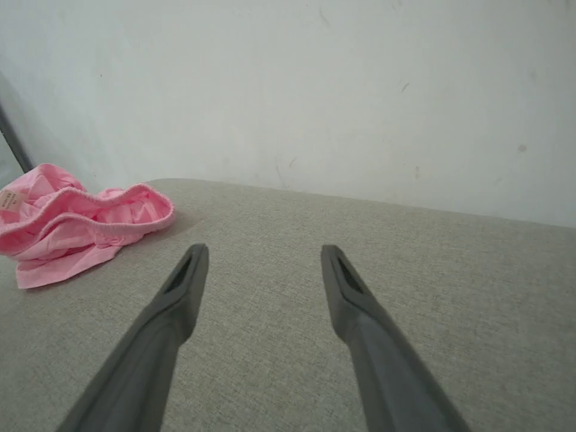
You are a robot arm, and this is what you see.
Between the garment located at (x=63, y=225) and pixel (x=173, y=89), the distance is 45 cm.
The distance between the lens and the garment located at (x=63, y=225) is 30 cm.
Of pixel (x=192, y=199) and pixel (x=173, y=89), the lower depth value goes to pixel (x=192, y=199).
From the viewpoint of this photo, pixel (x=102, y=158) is 97 cm away.
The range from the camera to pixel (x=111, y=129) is 85 cm.
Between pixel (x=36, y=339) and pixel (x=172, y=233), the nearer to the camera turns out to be pixel (x=36, y=339).
